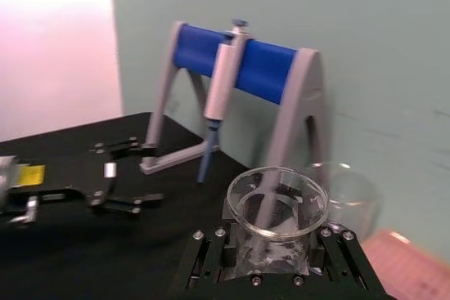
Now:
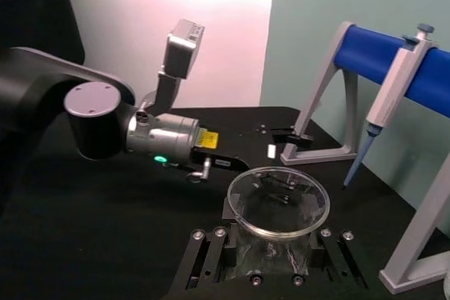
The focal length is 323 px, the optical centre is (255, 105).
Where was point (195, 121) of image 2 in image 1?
[8, 158]
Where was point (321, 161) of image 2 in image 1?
[184, 161]
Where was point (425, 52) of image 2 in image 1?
[244, 45]
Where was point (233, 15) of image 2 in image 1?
[70, 22]
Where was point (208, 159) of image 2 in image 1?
[32, 198]
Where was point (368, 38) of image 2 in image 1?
[198, 35]
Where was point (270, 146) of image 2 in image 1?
[107, 165]
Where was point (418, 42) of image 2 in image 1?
[234, 36]
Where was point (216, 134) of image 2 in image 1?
[41, 167]
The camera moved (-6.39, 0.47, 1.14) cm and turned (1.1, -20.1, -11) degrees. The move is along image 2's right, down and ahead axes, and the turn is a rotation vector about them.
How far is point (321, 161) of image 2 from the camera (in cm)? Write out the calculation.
Same point in image 1: (184, 161)
Lens distortion: small
Without the rotation = (184, 161) rotated by (-1.1, 20.1, 11) degrees = (288, 163)
Disparity in x = 288 − 321 = -33 px
Pixels from centre = 288 − 255 = 33 px
Depth = (focal length × move right − pixels from centre × move ahead) / disparity = (323 × (-6.39) − 33 × 1.14) / (-33) = (-2063.97 − 37.62) / (-33) = -2101.59 / (-33) = 63.7 cm
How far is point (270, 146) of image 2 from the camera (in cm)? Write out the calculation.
Same point in image 1: (107, 165)
Lens distortion: small
Without the rotation = (107, 165) rotated by (-1.1, 20.1, 11) degrees = (220, 149)
Disparity in x = 220 − 270 = -50 px
Pixels from centre = 220 − 255 = -35 px
Depth = (focal length × move right − pixels from centre × move ahead) / disparity = (323 × (-6.39) − (-35) × 1.14) / (-50) = (-2063.97 − (-39.9)) / (-50) = -2024.07 / (-50) = 40.5 cm
